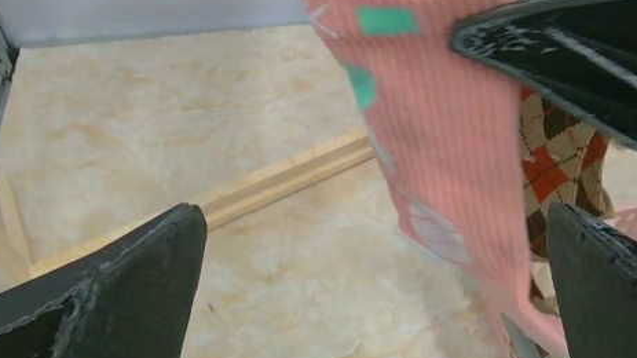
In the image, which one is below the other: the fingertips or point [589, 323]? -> Point [589, 323]
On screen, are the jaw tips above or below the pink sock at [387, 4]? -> Below
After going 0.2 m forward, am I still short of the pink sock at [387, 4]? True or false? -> False
